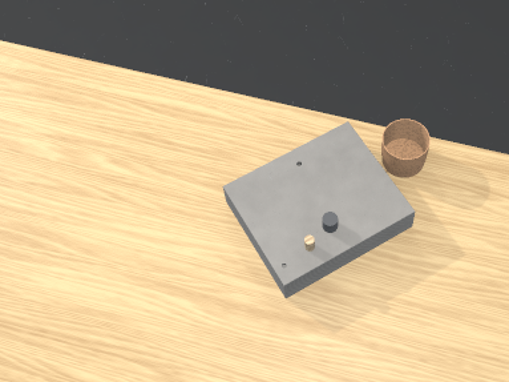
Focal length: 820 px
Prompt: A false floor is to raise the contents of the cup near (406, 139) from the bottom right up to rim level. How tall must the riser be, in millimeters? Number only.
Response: 43

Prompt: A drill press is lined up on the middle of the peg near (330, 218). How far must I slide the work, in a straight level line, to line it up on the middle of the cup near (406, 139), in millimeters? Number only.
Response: 153

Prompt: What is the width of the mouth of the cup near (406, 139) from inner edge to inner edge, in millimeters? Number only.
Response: 59

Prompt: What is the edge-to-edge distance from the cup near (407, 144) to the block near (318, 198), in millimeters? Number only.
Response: 15

